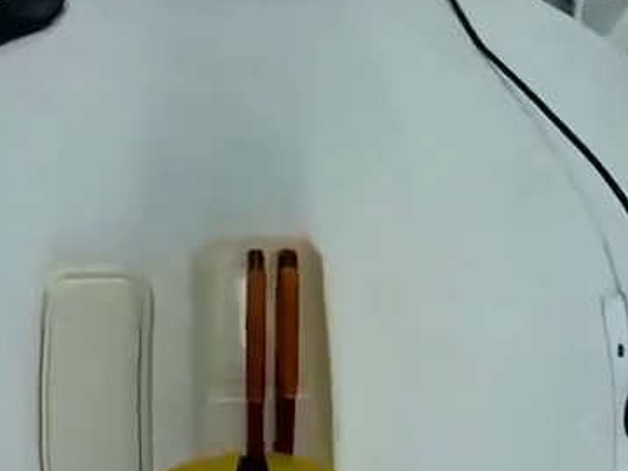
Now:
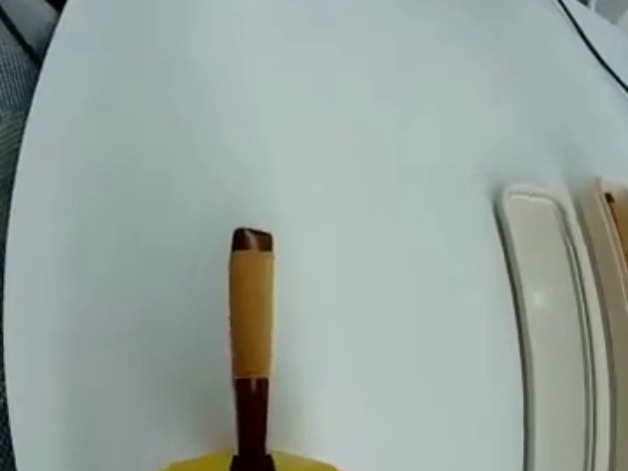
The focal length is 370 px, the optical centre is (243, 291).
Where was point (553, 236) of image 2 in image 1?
[118, 324]
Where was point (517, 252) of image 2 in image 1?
[51, 343]
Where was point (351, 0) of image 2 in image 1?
[50, 71]
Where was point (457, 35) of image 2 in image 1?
[149, 71]
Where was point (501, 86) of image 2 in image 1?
[162, 126]
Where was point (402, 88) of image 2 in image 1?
[20, 175]
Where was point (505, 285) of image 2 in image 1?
[28, 374]
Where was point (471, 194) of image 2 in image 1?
[25, 283]
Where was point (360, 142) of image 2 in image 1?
out of view
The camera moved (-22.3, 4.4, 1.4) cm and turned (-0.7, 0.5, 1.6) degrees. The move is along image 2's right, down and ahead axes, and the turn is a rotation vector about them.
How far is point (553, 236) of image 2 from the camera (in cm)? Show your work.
In image 1: (118, 324)
Lens distortion: too large to triangulate
Estimated depth: about 14.5 cm
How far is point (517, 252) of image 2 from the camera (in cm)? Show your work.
In image 1: (51, 343)
Lens distortion: too large to triangulate
Estimated depth: about 14.2 cm
